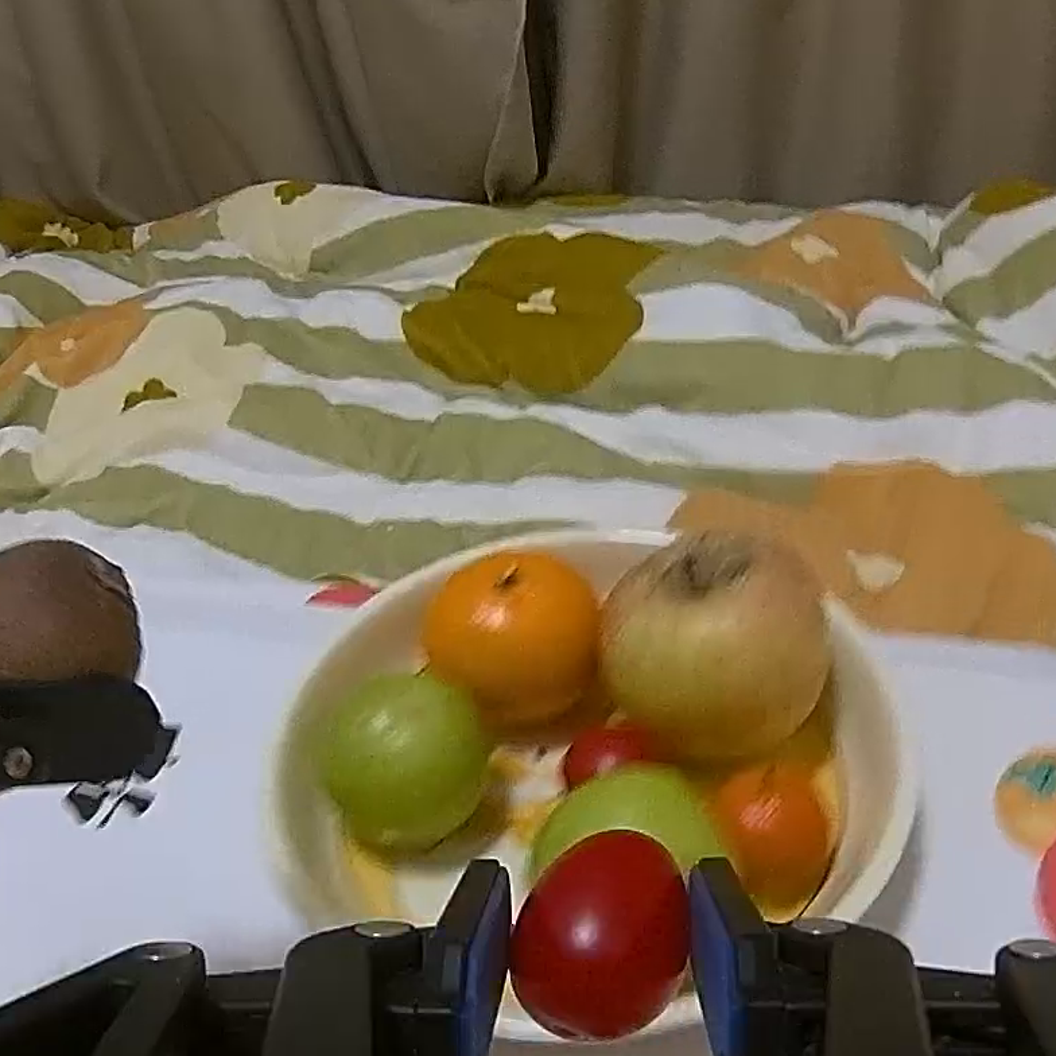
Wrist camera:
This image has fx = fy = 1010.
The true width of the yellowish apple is 69 millimeters.
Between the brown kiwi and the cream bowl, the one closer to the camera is the brown kiwi.
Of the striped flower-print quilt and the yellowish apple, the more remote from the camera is the striped flower-print quilt.
